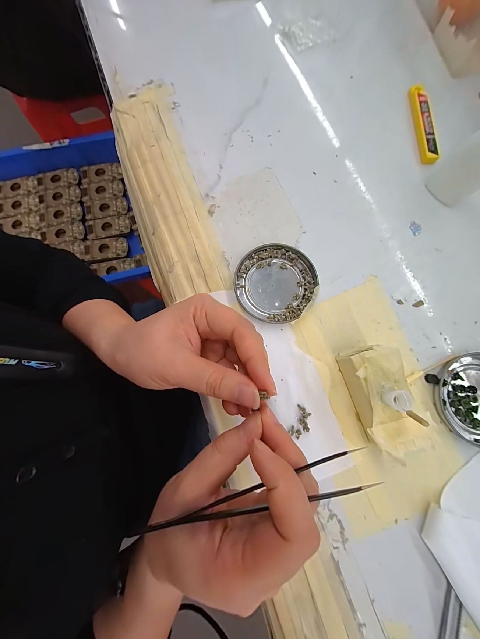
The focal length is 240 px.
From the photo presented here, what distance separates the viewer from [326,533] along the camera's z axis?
194mm

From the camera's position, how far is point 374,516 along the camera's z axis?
7.73 inches

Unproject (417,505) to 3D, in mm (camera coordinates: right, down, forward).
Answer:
(148, 155, 197)

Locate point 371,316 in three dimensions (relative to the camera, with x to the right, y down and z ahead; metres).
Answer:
(0.129, -0.003, 0.232)

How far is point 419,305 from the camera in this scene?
0.232 m

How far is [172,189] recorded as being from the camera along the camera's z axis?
0.839ft

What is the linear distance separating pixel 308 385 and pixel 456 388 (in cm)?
13.3

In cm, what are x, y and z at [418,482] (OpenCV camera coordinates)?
(15.0, 13.7, 19.9)

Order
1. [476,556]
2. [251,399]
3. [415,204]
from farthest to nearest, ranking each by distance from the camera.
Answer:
[415,204] → [476,556] → [251,399]

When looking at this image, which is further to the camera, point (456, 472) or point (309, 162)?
point (309, 162)

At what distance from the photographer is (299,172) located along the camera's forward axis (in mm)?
266

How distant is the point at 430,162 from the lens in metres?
0.261

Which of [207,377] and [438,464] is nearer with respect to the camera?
[207,377]

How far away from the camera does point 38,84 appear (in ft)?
2.082

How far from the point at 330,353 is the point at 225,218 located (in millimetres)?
177

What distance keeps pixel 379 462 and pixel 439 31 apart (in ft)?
1.653

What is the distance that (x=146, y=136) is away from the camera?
274 mm

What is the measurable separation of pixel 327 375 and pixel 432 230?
19.2 centimetres

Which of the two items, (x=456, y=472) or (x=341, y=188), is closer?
(x=456, y=472)

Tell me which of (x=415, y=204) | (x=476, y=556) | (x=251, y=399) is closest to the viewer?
(x=251, y=399)

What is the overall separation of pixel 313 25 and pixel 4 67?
0.791 metres

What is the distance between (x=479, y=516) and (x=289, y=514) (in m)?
0.214

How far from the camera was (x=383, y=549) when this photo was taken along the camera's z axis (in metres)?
0.191
